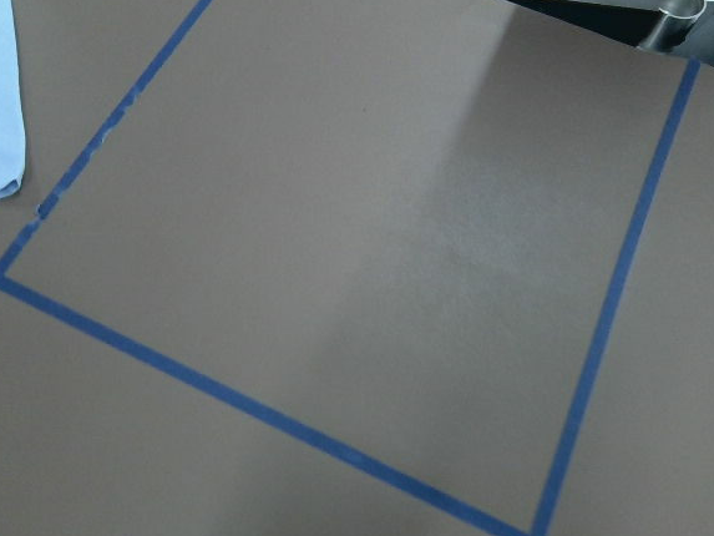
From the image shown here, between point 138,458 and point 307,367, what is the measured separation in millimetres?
120

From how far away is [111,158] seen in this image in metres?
0.447

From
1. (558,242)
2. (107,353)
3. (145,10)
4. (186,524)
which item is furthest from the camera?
(145,10)

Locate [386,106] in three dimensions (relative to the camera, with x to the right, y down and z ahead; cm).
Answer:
(2.4, -13.1, 46.7)

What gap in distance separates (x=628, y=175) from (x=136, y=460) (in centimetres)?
40.8

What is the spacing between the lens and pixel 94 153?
0.448 m

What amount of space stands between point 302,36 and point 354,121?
0.097 m

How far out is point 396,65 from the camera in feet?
1.583

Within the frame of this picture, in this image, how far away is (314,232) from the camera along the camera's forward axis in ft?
1.394

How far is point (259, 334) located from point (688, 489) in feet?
0.966

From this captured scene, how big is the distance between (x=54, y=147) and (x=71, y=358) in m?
0.172

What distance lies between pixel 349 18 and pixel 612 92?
23.0cm

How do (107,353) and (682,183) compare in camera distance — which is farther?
(682,183)

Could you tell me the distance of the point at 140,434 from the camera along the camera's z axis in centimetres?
37.1

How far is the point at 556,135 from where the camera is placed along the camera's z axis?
458 millimetres

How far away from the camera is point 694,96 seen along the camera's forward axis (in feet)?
1.552

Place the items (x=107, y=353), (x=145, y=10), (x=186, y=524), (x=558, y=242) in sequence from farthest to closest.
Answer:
1. (x=145, y=10)
2. (x=558, y=242)
3. (x=107, y=353)
4. (x=186, y=524)

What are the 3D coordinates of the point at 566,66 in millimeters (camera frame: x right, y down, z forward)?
(176, -169, 483)

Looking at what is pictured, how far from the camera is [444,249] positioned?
42.1 cm

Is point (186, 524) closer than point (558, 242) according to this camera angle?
Yes

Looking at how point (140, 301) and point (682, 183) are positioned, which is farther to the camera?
point (682, 183)

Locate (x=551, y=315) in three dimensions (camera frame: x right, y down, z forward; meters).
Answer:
(0.136, 0.034, 0.403)

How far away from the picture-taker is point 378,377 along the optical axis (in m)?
0.386
